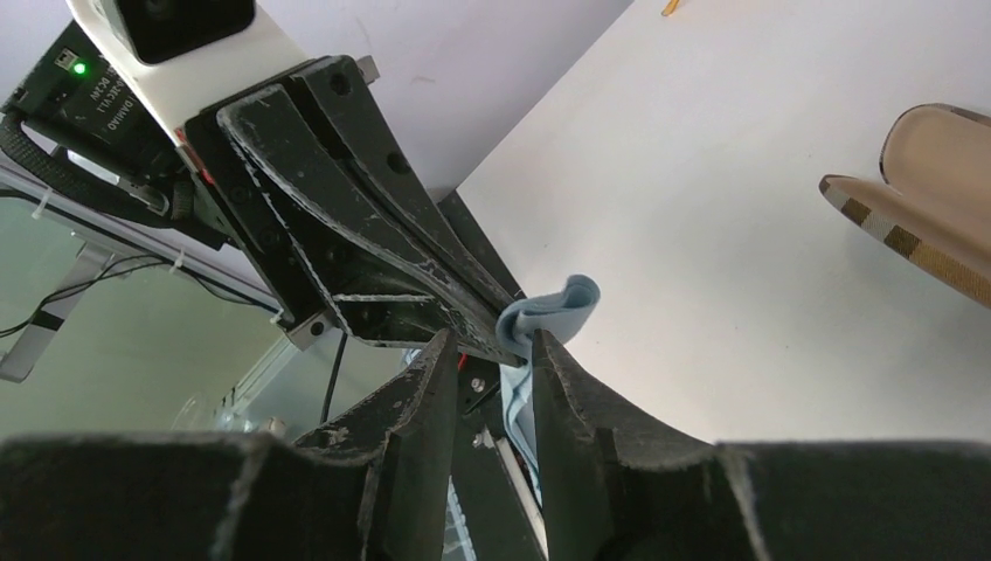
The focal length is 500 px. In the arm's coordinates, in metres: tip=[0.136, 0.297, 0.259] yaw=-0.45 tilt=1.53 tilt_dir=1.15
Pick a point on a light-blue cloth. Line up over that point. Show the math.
Light-blue cloth: at (555, 312)
Spot straight below the gripper: (510, 348)
Gap right in the image ≈ 0.018 m
Gap up in the image ≈ 0.004 m
Image right, in the arm's axes = (cos(yaw), sin(yaw)) = (cos(-0.45), sin(-0.45)) = (0.900, -0.435)
Image up, in the arm's axes = (-sin(yaw), cos(yaw)) = (0.435, 0.900)
Move = gap right × image right + gap up × image up = 0.018 × (0.900, -0.435) + 0.004 × (0.435, 0.900) = (0.018, -0.004) m
Target = tip + move = (0.136, 0.297) + (0.018, -0.004) = (0.154, 0.293) m
Length of the move = √(0.018² + (-0.004)²) = 0.018 m
Lined up already (within 0.02 m)? 0.018 < 0.02, so yes
